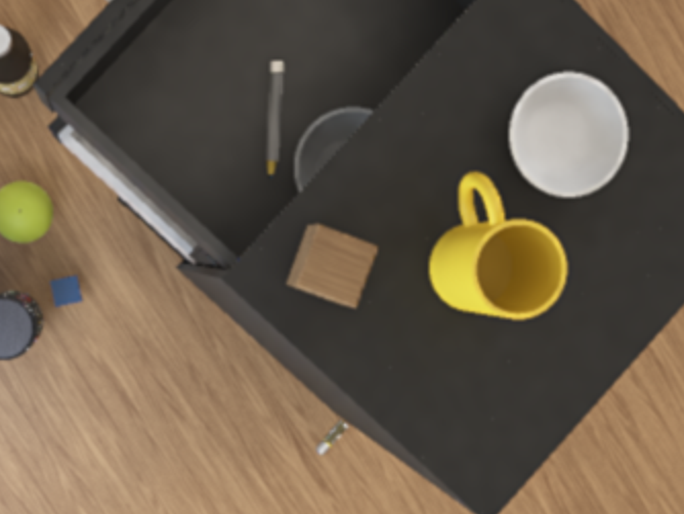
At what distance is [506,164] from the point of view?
0.889 metres

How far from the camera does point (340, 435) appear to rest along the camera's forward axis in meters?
1.484

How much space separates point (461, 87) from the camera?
88.1cm

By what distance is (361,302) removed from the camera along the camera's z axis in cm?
86.7

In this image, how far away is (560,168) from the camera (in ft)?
2.928

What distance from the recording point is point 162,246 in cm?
145.0

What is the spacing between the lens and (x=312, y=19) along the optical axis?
980 mm

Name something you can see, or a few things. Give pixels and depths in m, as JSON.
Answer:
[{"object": "mug", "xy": [504, 263], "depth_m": 0.885}, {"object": "block", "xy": [332, 265], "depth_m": 0.817}]

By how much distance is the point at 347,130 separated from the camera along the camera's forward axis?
0.975 meters

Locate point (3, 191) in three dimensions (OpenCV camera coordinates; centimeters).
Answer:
(-40.0, -7.8, 136.0)
